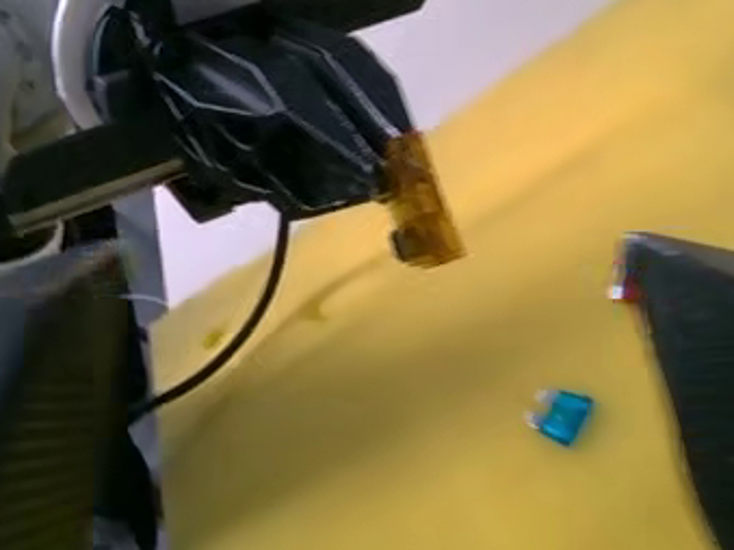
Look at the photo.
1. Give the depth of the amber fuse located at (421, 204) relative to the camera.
The amber fuse located at (421, 204) sits about 124 millimeters away.
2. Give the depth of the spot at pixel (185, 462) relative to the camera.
The spot at pixel (185, 462) sits about 386 millimeters away.
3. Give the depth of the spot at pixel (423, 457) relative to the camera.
The spot at pixel (423, 457) sits about 320 millimeters away.
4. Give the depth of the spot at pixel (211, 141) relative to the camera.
The spot at pixel (211, 141) sits about 161 millimeters away.
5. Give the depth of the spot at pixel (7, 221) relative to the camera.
The spot at pixel (7, 221) sits about 176 millimeters away.
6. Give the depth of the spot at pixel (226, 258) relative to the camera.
The spot at pixel (226, 258) sits about 474 millimeters away.
